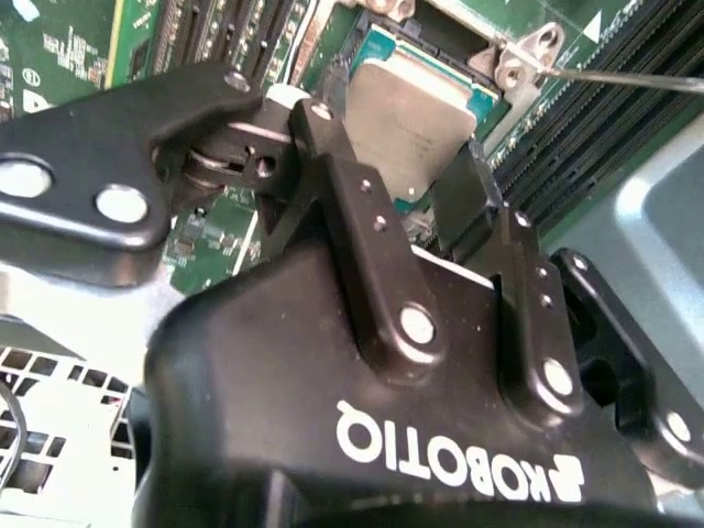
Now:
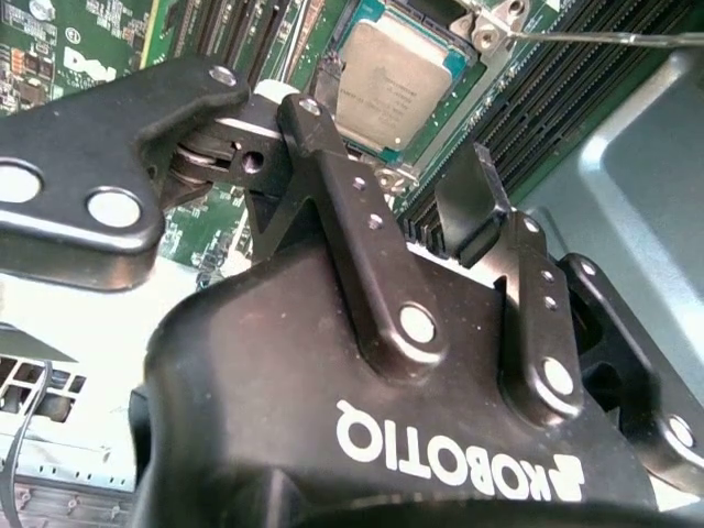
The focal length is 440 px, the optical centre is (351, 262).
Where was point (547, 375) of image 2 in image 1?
on the gripper
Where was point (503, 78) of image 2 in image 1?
[530, 117]
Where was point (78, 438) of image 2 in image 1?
[56, 510]
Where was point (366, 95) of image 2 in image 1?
[371, 140]
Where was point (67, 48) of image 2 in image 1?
[26, 91]
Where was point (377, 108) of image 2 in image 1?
[384, 154]
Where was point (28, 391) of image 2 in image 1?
out of view
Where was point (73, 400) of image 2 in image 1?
[50, 466]
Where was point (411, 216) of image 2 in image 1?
hidden
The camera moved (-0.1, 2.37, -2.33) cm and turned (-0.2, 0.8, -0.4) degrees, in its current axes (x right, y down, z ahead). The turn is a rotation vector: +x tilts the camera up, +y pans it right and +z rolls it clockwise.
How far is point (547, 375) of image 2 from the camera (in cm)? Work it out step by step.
In image 1: it moves with the camera, so can't triangulate
Depth ≈ 6.8 cm
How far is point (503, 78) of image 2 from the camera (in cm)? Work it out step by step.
In image 1: (530, 117)
Lens distortion: small
With the camera's turn undone = (530, 117) rotated by (0.2, -0.8, 0.4) degrees = (524, 117)
Shift in y = 117 - 78 = 39 px
Pixels from centre = 117 - 262 = -145 px
Depth = (focal length × move down - pixels from centre × move ahead) / shift = (440 × 2.37 - (-145) × (-2.33)) / 39 = (1042.8 - 337.85) / 39 = 704.95 / 39 = 18.1 cm
